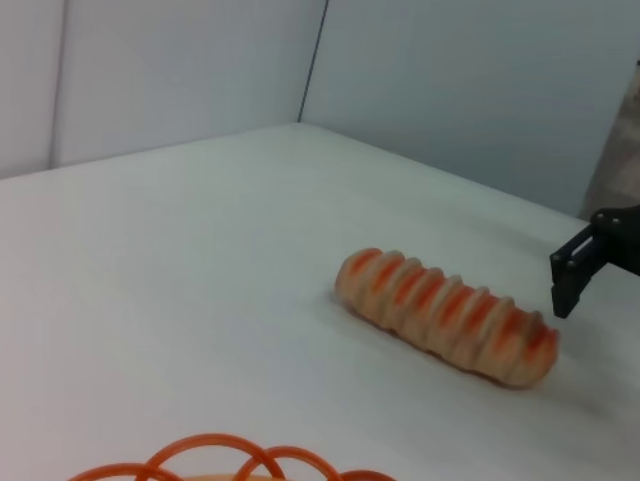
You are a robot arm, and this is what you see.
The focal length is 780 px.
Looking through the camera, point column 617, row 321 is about 62.3 cm away.
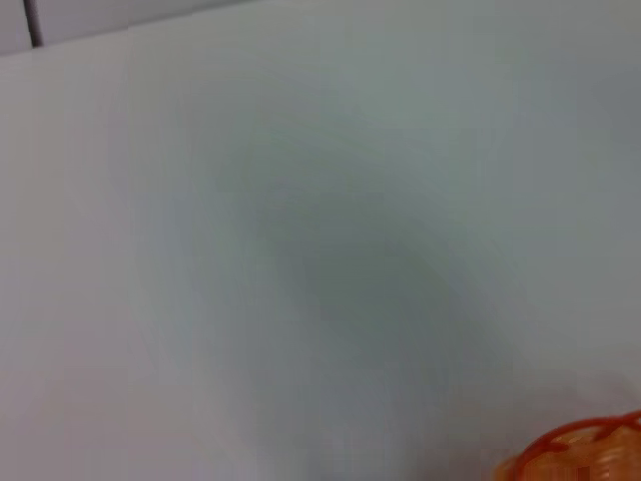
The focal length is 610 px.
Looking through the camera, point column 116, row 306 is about 26.3 cm away.
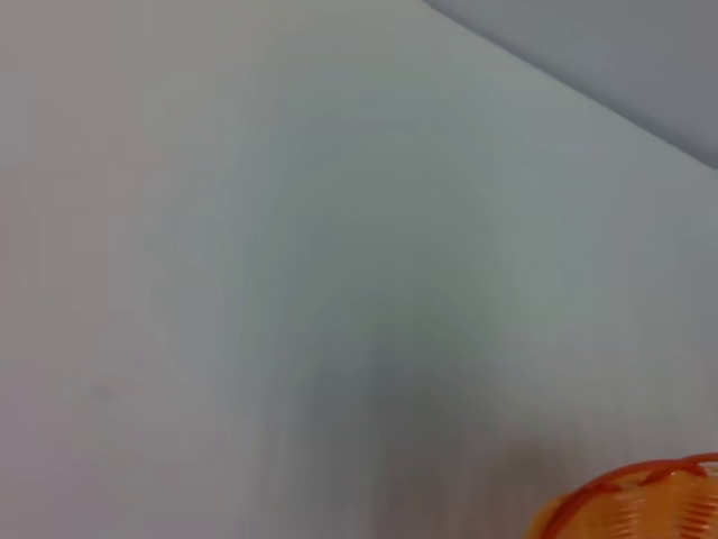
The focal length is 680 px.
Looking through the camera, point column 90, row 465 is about 19.1 cm away.
